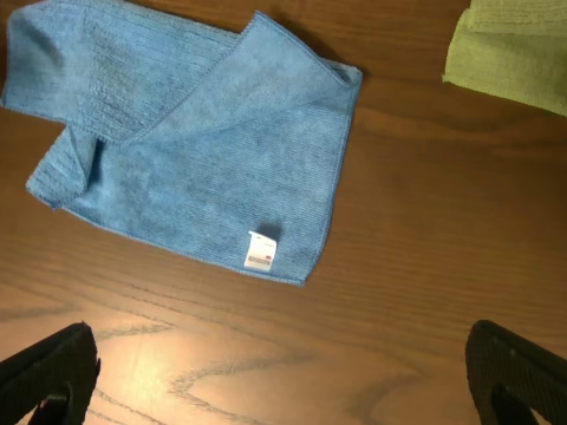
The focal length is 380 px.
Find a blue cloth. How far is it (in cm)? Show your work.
Pixel: (193, 158)
Opposite edges: (4, 88), (340, 162)
Apparent size = sqrt((340 - 4)**2 + (162 - 88)**2) = 344 px
Real size ~ 29.3 cm
Distance from the camera = focal length * real size / apparent size = 380 * 29.3 / 344 = 32.4 cm
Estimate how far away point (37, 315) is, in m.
0.32
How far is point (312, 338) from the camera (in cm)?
29.8
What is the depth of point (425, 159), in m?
0.30
